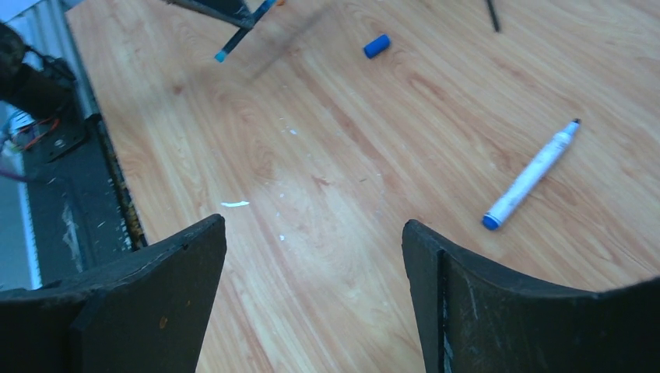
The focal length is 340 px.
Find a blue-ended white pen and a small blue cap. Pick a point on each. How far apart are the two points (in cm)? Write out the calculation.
Blue-ended white pen: pixel (535, 171), depth ~ 30.0 cm
Small blue cap: pixel (379, 44), depth ~ 39.6 cm
Gap in the image plane ~ 19.9 cm
Depth gap = 39.6 - 30.0 = 9.6 cm
Straight-line distance = sqrt(gap in the image plane**2 + depth gap**2) = sqrt(19.9**2 + 9.6**2) = 22.1 cm
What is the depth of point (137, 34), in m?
0.54
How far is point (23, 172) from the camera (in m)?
0.47
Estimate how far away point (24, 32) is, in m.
0.62
